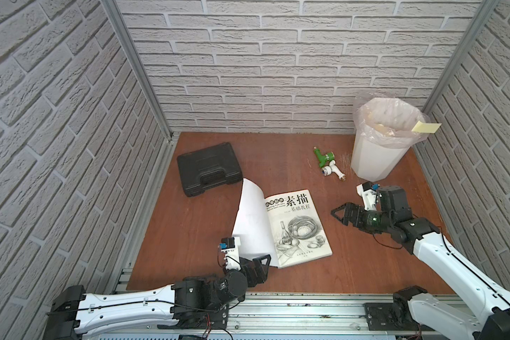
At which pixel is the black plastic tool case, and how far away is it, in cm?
(201, 171), 102.1 cm
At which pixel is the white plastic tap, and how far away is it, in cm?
(332, 167), 108.3 cm
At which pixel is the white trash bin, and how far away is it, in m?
(383, 138), 0.843 m
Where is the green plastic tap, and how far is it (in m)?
(324, 160), 1.117 m
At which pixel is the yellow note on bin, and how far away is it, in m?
(421, 127), 0.878 m
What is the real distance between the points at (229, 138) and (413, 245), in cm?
89.1
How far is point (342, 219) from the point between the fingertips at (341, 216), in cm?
9.4
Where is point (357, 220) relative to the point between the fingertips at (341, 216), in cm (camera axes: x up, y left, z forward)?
1.5, -2.1, -10.7
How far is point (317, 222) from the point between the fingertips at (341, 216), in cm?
12.3
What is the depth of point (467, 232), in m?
0.91
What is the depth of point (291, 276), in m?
0.83
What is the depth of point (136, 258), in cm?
86.3
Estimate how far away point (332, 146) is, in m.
1.20
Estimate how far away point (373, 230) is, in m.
0.72
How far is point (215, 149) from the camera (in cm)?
109.0
